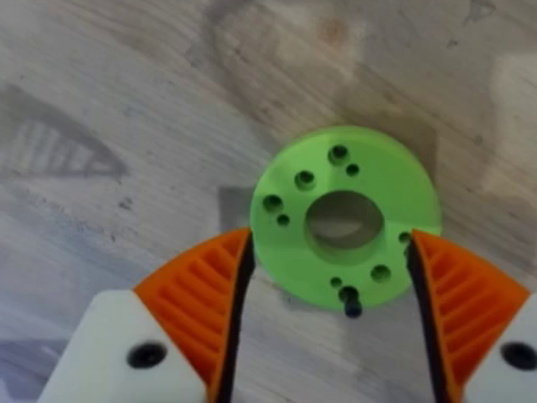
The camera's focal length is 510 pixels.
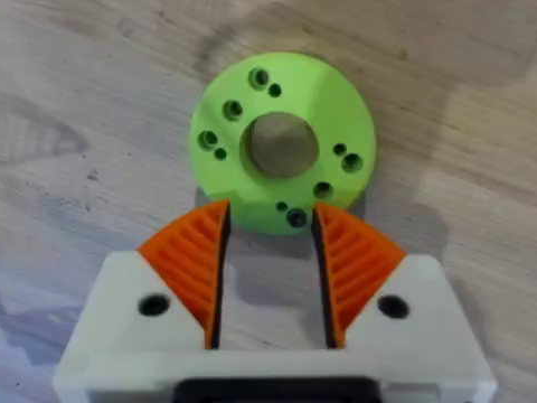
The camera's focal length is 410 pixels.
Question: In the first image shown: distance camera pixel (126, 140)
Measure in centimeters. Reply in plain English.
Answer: About 25.1 cm.

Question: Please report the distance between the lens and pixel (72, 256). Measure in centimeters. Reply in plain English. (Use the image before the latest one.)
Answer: It's about 28.0 cm away.

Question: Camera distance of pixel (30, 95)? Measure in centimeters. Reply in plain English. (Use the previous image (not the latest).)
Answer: Estimated at 25.0 cm.

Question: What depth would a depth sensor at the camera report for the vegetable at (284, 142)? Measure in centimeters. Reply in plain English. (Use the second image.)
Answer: Approximately 20.4 cm.

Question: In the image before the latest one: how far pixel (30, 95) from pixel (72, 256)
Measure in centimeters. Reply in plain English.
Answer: I get 8.5 cm.

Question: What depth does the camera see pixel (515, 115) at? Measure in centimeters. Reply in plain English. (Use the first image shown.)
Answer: Depth: 21.8 cm.

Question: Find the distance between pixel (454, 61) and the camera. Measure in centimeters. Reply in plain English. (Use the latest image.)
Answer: Approximately 18.8 cm.

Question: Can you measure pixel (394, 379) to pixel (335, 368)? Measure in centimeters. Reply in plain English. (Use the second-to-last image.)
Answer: About 3.4 cm.

